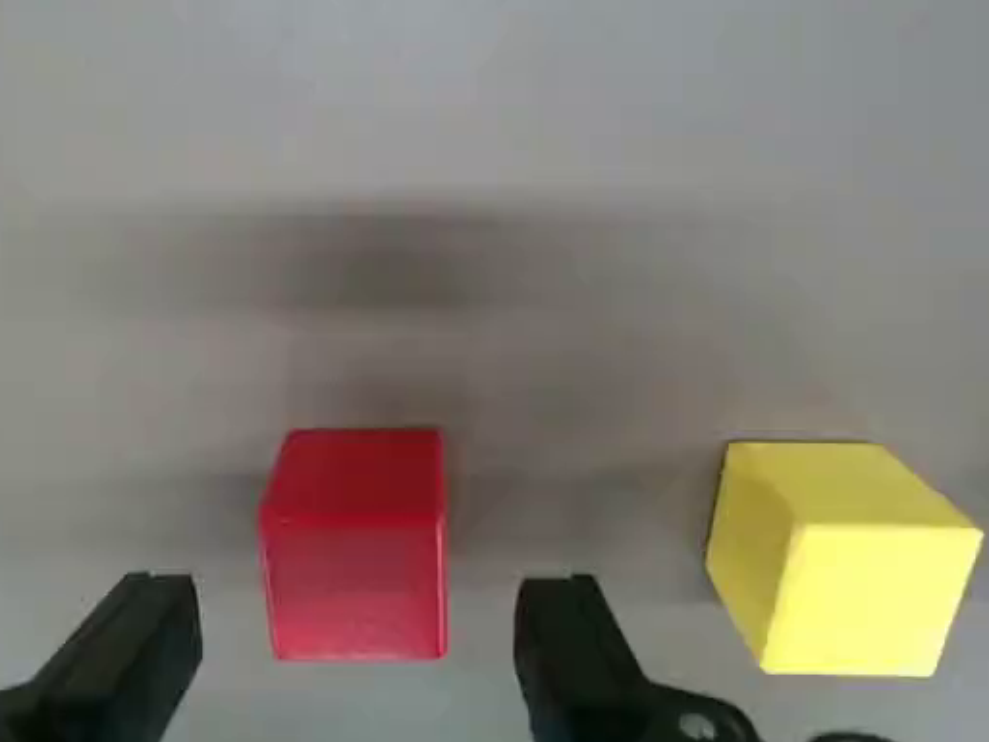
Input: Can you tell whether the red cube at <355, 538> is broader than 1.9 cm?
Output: yes
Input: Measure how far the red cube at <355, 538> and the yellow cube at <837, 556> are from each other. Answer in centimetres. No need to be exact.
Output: I get 12 cm.
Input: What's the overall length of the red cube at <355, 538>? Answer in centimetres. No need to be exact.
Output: Somewhere around 7 cm.
